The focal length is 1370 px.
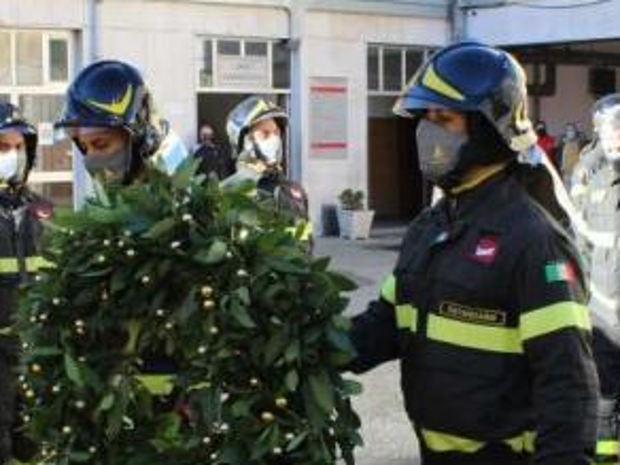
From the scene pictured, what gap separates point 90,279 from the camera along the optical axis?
388 cm

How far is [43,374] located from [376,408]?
215 inches

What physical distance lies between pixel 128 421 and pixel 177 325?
331 millimetres

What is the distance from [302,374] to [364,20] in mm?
19895

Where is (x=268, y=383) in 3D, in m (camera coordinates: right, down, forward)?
(-0.11, 0.40, 3.64)

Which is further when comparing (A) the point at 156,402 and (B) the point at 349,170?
(B) the point at 349,170

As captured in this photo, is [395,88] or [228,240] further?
[395,88]

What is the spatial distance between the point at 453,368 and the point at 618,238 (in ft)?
10.9

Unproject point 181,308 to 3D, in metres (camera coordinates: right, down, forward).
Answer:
(-0.34, 0.21, 3.70)

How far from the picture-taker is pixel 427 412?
3643 millimetres

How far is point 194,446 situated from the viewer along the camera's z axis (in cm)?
364

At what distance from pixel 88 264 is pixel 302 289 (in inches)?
24.8

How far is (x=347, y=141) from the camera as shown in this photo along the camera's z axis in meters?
22.9

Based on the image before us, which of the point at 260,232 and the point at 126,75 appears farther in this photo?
the point at 126,75

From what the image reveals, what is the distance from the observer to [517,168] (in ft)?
12.6

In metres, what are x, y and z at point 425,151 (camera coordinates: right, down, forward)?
(0.32, -0.22, 3.80)

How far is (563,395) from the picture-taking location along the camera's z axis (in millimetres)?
3475

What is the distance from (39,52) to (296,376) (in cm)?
1669

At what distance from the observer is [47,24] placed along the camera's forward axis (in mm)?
19441

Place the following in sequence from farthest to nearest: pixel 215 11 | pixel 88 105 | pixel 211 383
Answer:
pixel 215 11, pixel 88 105, pixel 211 383

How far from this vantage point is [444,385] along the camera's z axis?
3627 millimetres

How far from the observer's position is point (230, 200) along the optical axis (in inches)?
150

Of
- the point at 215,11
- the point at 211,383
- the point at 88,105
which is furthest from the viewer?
the point at 215,11
